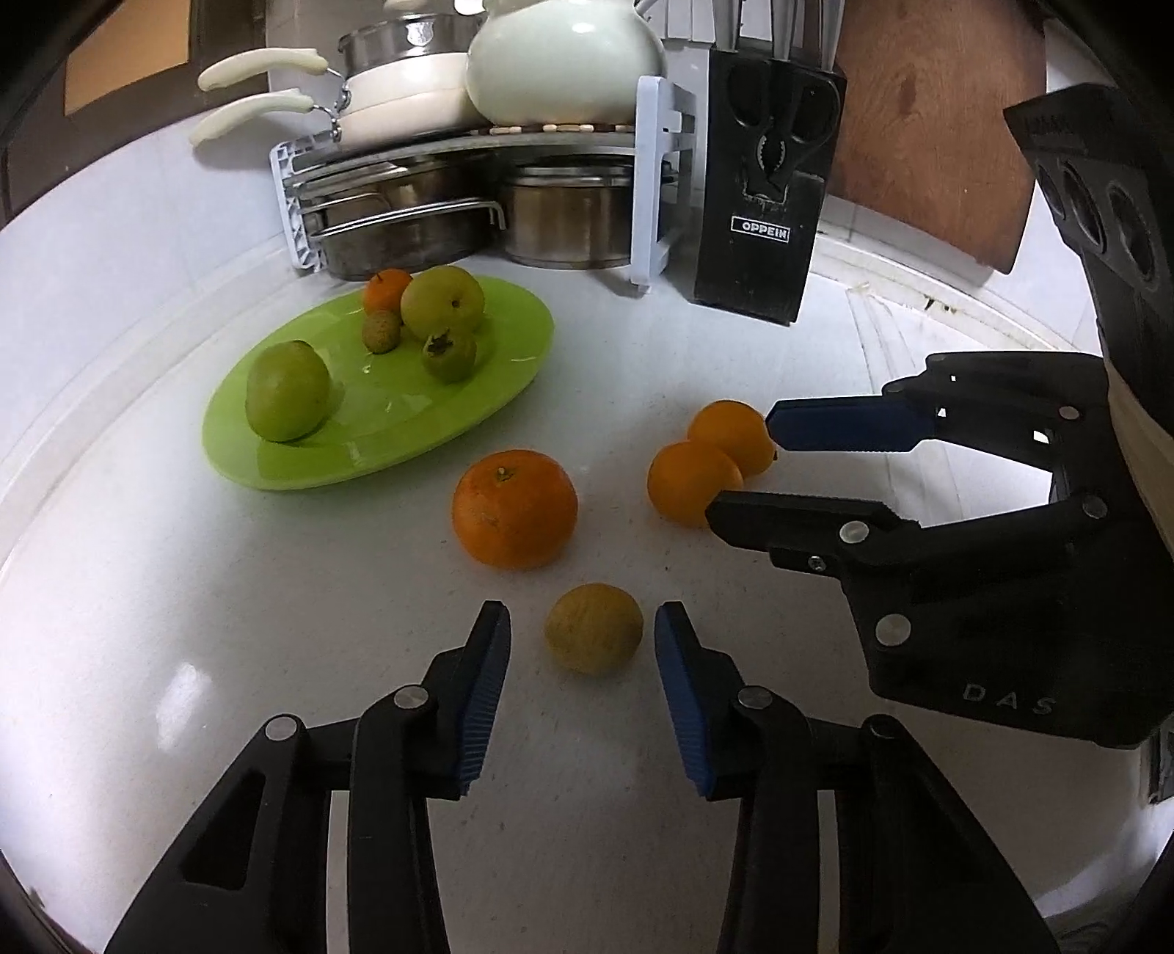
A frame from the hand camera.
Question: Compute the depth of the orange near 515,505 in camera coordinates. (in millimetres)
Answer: 137mm.

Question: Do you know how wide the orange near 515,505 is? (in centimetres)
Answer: 4.1cm.

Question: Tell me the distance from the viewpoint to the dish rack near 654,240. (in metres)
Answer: 0.276m.

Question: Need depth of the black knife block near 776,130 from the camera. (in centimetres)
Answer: 19.2cm.

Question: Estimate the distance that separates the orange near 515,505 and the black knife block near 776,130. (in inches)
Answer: 10.9in.

